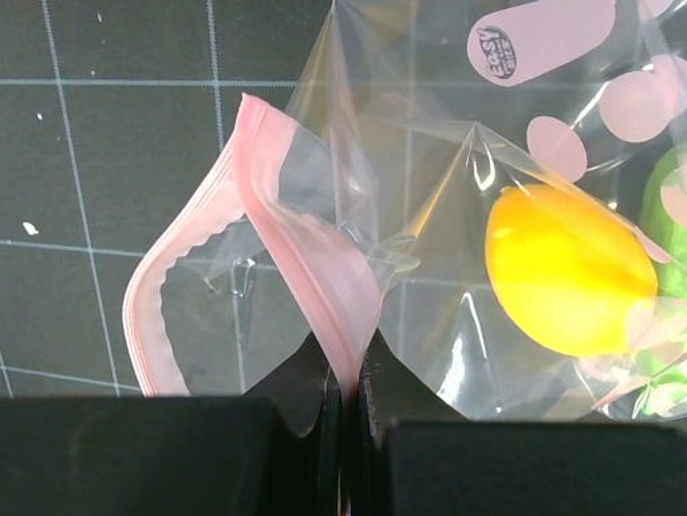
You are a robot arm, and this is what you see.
(1) What distance is the spot at pixel (671, 69) from the camera at? Roughly is fine.
Solution: It's 24 centimetres away.
(2) How far away does the yellow-orange fruit at (568, 270) sit from the point where this was shot? Roughly is fine.
Solution: 25 centimetres from the camera.
(3) Where along the depth axis is the spot at pixel (445, 472), counting from the camera? Roughly is fine.
Solution: Close to 3 centimetres.
(4) Work out how far the spot at pixel (498, 314) is from the camera's viewpoint. Roughly is fine.
Solution: Approximately 30 centimetres.
(5) What is the distance between the camera and the spot at pixel (205, 288)? Roughly is fine.
Solution: Around 35 centimetres.
(6) How far into the scene is the spot at pixel (311, 270), counting from the camera? Roughly is fine.
Solution: The camera is 12 centimetres from the spot at pixel (311, 270).
